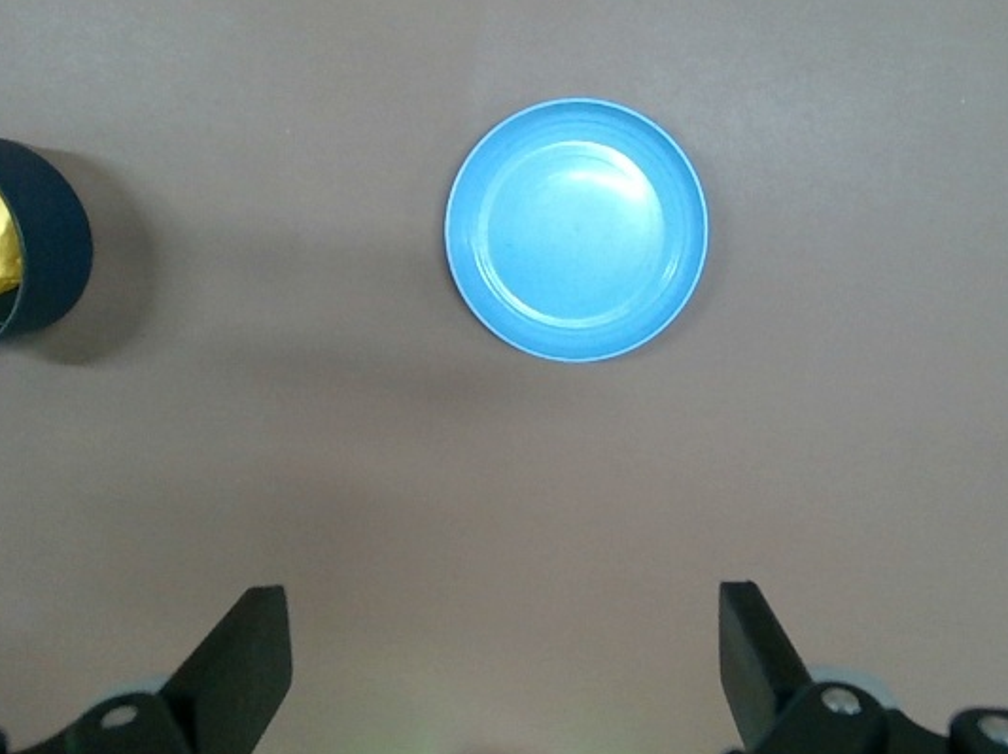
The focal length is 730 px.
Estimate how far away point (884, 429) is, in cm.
59.5
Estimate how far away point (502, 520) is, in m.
0.620
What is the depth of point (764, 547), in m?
0.617
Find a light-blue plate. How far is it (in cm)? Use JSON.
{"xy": [575, 231], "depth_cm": 56.8}
